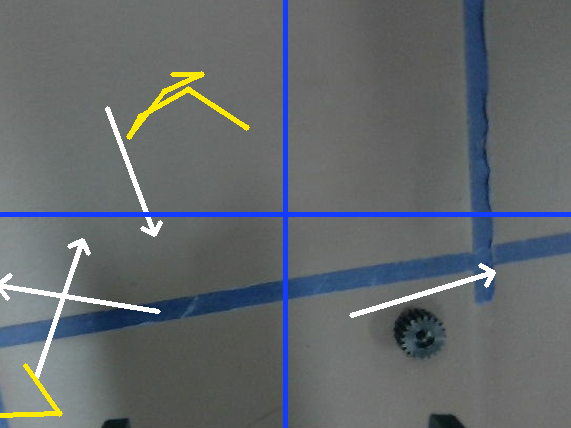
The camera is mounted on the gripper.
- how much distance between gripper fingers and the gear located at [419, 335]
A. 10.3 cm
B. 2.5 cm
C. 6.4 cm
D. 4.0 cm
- A. 10.3 cm
